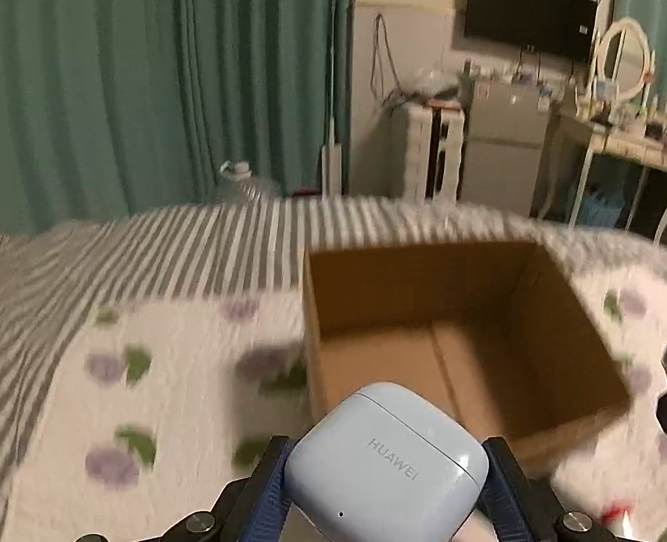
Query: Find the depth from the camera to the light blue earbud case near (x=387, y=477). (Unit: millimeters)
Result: 86 mm
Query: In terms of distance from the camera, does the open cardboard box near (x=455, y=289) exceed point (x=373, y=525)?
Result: yep
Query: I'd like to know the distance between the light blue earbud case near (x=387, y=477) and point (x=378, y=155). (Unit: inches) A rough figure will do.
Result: 86 in
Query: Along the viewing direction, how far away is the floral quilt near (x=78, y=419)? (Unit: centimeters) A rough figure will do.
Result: 28 cm
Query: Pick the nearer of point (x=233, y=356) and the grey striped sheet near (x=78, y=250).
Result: point (x=233, y=356)
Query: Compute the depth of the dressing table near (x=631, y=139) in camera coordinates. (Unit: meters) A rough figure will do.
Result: 1.50 m
